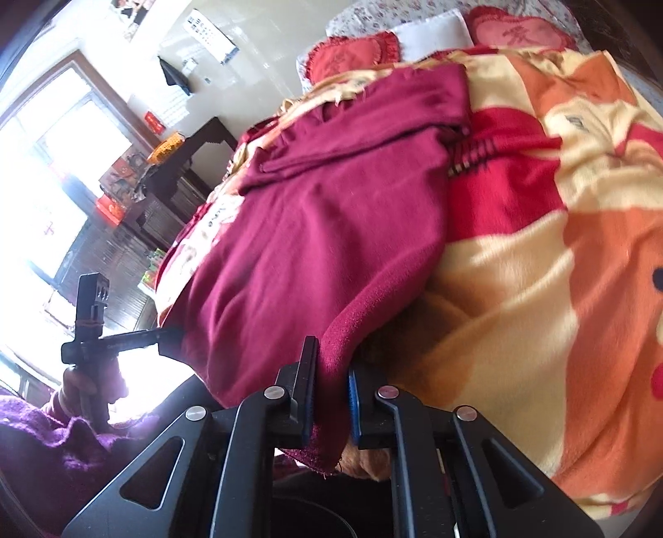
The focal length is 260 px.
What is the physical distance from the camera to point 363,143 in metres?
0.30

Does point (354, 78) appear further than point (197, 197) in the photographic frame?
No

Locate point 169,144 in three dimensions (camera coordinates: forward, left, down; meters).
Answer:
(1.352, 1.147, -0.944)

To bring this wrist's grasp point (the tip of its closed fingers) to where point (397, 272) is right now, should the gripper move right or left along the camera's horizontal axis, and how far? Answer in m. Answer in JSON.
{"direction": "right", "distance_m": 0.033}

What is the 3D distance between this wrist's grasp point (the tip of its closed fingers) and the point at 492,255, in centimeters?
10.9

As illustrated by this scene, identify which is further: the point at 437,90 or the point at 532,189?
the point at 437,90

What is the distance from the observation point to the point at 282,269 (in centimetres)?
25.4

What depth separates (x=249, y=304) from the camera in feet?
0.81

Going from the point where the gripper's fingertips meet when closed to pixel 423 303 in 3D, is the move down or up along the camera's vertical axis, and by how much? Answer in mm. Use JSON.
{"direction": "up", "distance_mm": 22}

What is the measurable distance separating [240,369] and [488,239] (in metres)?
0.22

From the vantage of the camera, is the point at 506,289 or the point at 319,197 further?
the point at 319,197

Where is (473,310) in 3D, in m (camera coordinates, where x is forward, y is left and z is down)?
(0.132, -0.082, 0.019)

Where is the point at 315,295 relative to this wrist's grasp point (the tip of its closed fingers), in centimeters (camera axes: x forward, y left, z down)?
(7.6, 1.4, -2.3)

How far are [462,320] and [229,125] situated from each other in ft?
7.00

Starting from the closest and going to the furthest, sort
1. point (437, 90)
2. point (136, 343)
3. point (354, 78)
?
point (136, 343), point (437, 90), point (354, 78)

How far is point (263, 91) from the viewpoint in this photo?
1.33 metres

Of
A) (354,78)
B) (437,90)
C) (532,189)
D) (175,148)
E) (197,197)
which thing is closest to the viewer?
(532,189)

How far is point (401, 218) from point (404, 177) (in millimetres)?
54

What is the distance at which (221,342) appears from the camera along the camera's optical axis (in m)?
0.23

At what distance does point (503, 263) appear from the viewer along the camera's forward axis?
12.9 centimetres

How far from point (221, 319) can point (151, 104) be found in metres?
2.54

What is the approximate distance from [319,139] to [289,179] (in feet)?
0.30

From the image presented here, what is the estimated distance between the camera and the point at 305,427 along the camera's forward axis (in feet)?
0.22

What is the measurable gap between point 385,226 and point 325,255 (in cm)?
5.7

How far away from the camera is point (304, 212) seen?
11.22 inches

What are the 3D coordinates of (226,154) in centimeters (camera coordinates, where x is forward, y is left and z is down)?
(187.3, 90.2, -106.0)

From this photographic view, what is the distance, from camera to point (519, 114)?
7.72 inches
